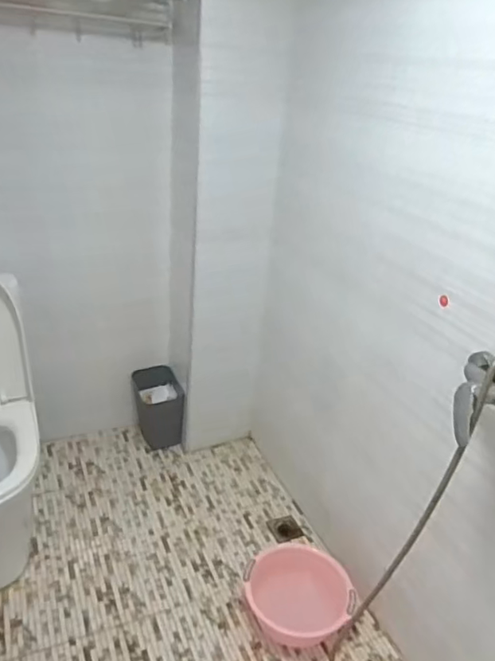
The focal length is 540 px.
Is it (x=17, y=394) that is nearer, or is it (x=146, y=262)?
(x=17, y=394)

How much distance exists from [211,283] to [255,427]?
562mm

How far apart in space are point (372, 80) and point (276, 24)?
43.4 centimetres

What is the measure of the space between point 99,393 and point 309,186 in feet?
3.526

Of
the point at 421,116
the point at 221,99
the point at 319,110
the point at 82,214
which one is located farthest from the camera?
the point at 82,214

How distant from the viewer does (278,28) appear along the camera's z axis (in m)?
1.491

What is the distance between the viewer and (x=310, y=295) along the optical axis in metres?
1.637

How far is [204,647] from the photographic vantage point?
4.504 ft

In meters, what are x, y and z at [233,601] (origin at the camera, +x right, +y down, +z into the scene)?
(-0.039, 0.754, 1.489)

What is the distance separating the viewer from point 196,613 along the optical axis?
56.90 inches

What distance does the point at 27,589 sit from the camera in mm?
1444

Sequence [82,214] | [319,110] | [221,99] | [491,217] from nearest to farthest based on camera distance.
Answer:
[491,217], [319,110], [221,99], [82,214]

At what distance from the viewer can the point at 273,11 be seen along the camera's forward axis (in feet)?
4.809

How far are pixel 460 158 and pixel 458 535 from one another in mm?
801

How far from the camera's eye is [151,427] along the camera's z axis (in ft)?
6.553

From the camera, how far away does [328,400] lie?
5.345ft

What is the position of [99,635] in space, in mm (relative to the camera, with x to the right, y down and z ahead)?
(-378, 776, 1363)

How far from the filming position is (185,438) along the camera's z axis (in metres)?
1.974

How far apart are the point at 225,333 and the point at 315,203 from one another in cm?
53.3

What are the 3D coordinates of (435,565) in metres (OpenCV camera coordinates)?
(0.442, 0.551, 1.256)

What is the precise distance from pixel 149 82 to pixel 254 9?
38.1 cm

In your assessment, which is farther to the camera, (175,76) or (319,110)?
(175,76)

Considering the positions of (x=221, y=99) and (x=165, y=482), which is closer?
(x=221, y=99)
